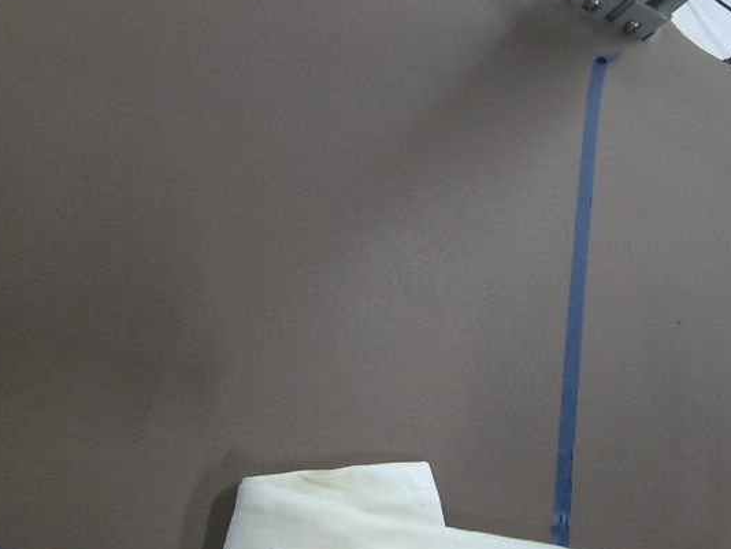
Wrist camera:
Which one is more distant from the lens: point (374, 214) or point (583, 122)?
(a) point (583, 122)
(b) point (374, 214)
(a)

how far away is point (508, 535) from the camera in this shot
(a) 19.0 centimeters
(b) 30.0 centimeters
(b)

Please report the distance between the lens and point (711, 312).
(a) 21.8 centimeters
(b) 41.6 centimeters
(b)

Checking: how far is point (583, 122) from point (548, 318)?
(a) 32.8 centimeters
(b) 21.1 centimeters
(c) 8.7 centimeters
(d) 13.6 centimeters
(d)

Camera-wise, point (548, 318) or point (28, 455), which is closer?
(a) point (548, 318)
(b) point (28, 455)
(b)

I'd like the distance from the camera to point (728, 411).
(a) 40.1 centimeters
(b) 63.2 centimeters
(a)

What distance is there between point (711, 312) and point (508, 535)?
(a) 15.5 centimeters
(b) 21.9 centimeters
(b)

